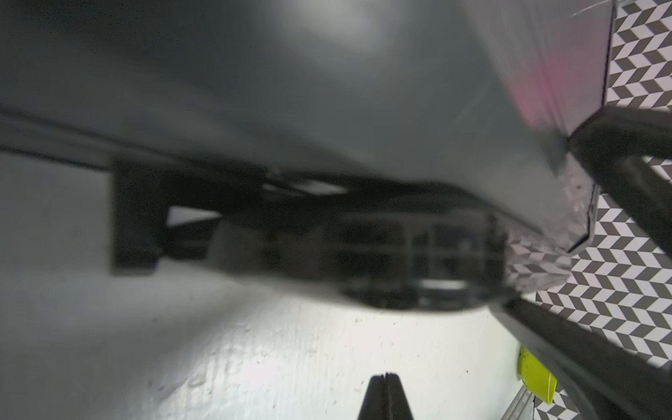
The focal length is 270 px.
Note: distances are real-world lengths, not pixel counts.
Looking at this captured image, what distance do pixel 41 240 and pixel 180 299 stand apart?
4.0cm

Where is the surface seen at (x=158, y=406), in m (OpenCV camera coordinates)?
(-0.061, 0.064, 0.097)

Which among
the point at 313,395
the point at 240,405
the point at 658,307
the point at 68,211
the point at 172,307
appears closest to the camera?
the point at 68,211

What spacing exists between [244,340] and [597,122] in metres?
0.152

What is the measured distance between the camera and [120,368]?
0.090m

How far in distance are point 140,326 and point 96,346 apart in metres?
0.011

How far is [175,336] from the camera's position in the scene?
3.97 inches

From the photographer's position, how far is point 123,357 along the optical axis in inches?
3.55

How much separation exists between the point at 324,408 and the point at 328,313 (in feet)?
0.173

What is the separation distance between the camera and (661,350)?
46.4 cm

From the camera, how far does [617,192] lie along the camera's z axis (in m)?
0.088

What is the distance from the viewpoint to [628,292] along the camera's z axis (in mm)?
501

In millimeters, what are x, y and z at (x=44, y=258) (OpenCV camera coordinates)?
(-77, 12, 78)

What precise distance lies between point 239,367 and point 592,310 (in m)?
0.746

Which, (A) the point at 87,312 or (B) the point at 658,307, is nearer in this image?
(A) the point at 87,312

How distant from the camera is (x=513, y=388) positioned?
495mm

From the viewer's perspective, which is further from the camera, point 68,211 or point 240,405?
point 240,405

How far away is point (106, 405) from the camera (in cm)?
8.7

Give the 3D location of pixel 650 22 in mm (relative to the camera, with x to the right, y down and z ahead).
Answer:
(624, -350, 491)

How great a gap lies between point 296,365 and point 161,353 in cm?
6.6

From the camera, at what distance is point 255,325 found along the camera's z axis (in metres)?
0.124

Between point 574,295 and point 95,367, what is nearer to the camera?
point 95,367

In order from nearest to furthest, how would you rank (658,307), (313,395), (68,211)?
(68,211)
(313,395)
(658,307)
